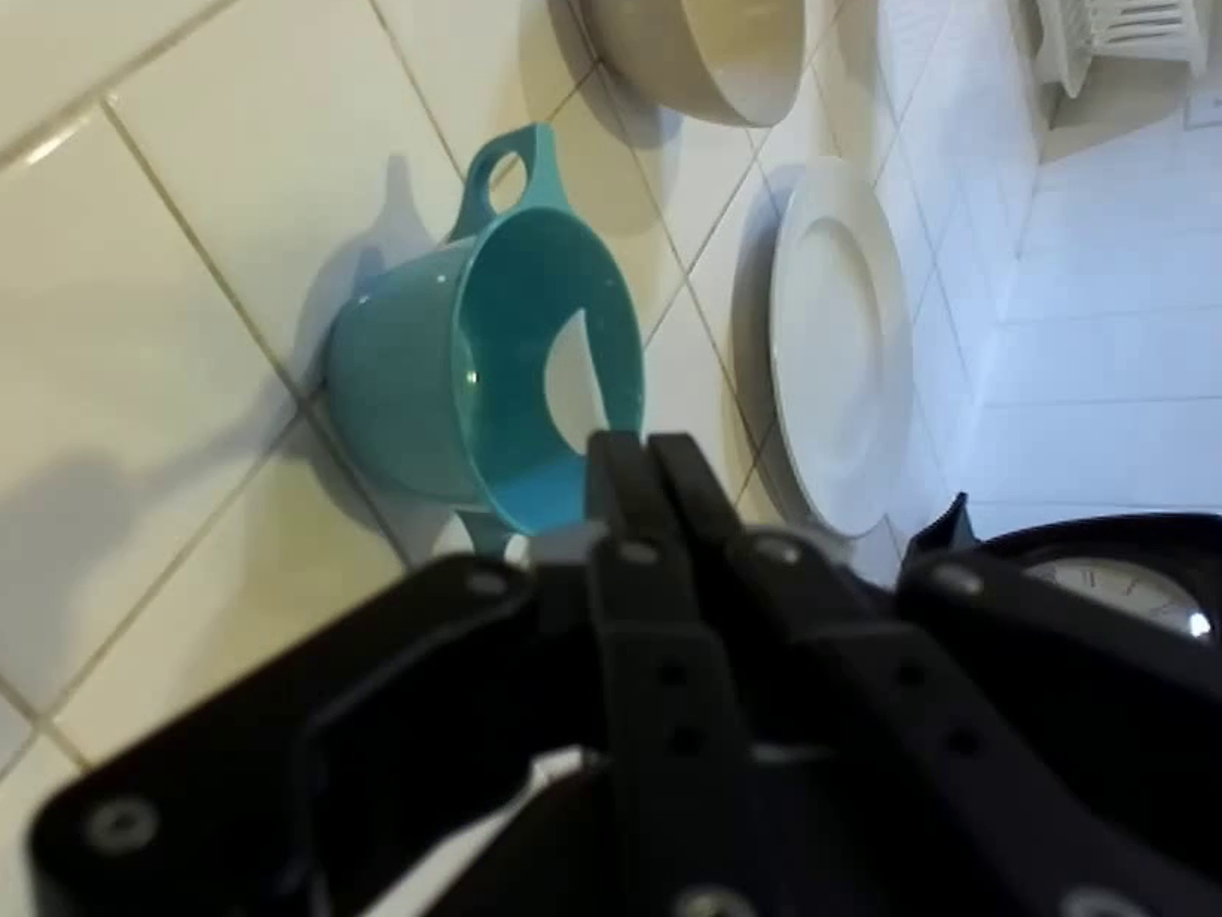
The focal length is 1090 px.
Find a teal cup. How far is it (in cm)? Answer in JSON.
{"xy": [452, 324], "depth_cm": 27.6}
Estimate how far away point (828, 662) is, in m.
0.100
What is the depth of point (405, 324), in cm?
29.5
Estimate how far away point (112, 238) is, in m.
0.270
